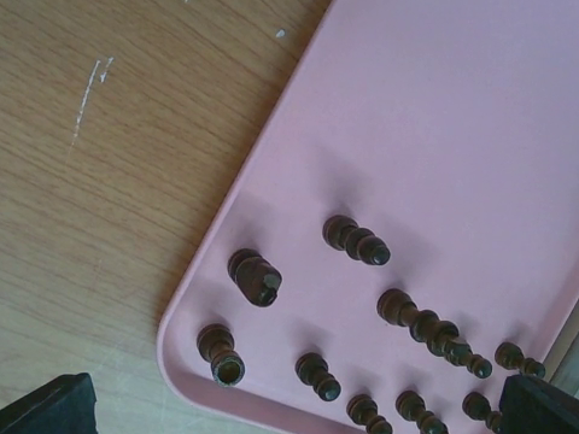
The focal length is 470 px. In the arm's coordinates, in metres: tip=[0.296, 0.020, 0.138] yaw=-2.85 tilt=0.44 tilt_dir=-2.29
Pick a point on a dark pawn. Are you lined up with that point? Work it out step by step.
Dark pawn: at (314, 375)
Where the gripper would land: (198, 266)
Offset right in the image: about 0.053 m
Offset up in the image: about -0.060 m
Image right, in the arm's axes = (cos(yaw), sin(yaw)) = (cos(-2.85), sin(-2.85)) = (-0.958, -0.287)
Image up, in the arm's axes = (-sin(yaw), cos(yaw)) = (0.287, -0.958)
Move = offset right * image right + offset up * image up = 0.053 * (-0.958, -0.287) + (-0.060) * (0.287, -0.958) = (-0.068, 0.042) m
New position = tip + move = (0.296, 0.020) + (-0.068, 0.042) = (0.228, 0.062) m
Length of the move = sqrt((-0.068)^2 + 0.042^2) = 0.080 m
Lined up (within 0.02 m)? 0.080 >= 0.02, so no
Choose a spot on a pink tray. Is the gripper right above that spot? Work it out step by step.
Pink tray: at (480, 105)
Where the gripper would land: (198, 266)
Offset right in the image: about 0.150 m
Offset up in the image: about 0.069 m
Image right, in the arm's axes = (cos(yaw), sin(yaw)) = (cos(-2.85), sin(-2.85)) = (-0.958, -0.287)
Image up, in the arm's axes = (-sin(yaw), cos(yaw)) = (0.287, -0.958)
Move = offset right * image right + offset up * image up = 0.150 * (-0.958, -0.287) + 0.069 * (0.287, -0.958) = (-0.124, -0.109) m
New position = tip + move = (0.296, 0.020) + (-0.124, -0.109) = (0.172, -0.089) m
Length of the move = sqrt((-0.124)^2 + (-0.109)^2) = 0.165 m
Lined up (within 0.02 m)? 0.165 >= 0.02, so no
